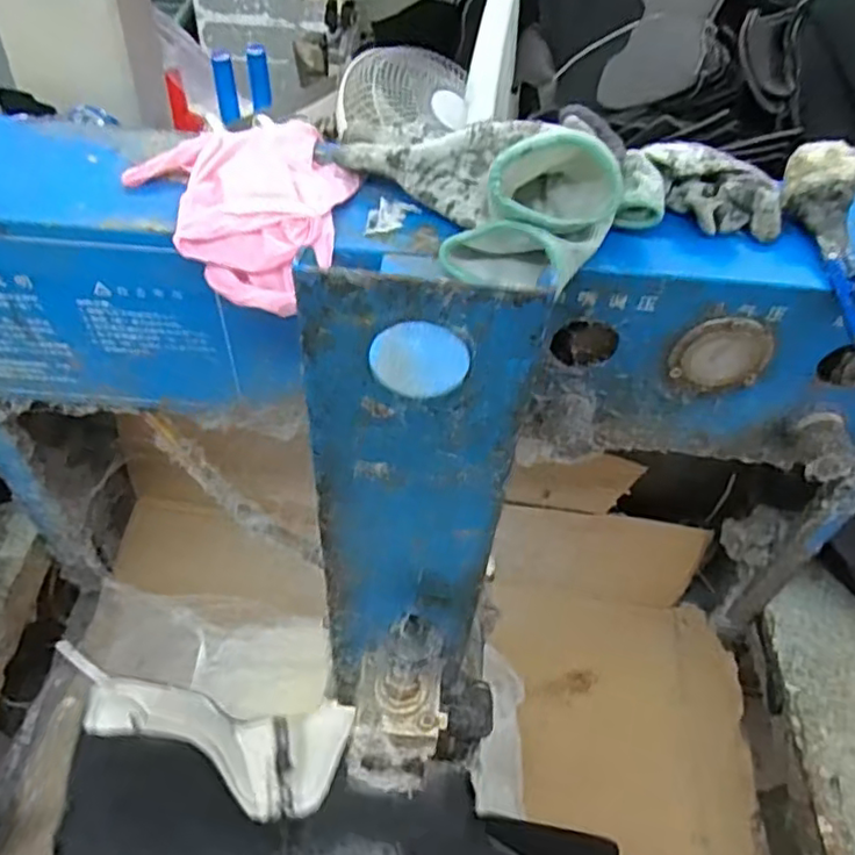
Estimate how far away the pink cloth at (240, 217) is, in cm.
40.0
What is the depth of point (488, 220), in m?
0.355
